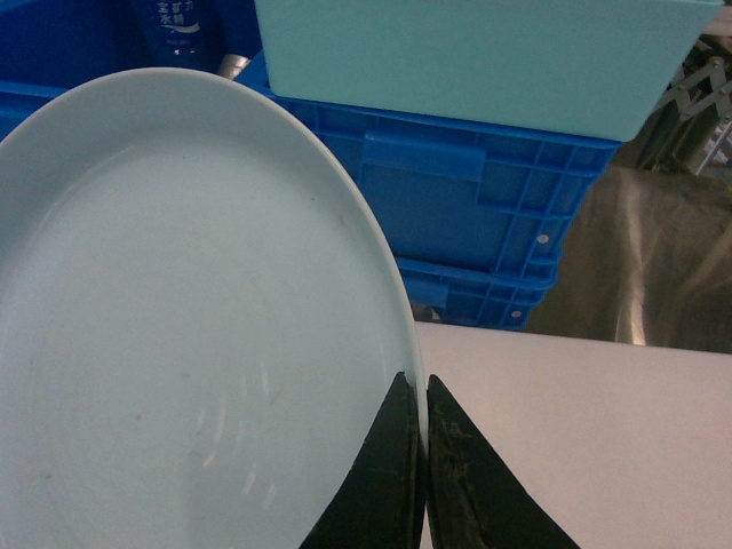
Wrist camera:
[INFO] the blue tray located at (x=429, y=200) distance from viewpoint (metres): 0.423
[INFO] true distance the blue tray located at (x=429, y=200) to the spot at (x=150, y=144) (metres): 0.311
[INFO] direct distance the spot at (x=511, y=424)–the spot at (x=225, y=492) (metres): 0.345
[INFO] distant one of the spot at (x=663, y=39), the spot at (x=670, y=458): spot at (x=670, y=458)
[INFO] distance from camera to the spot at (x=225, y=492) (metres): 0.120
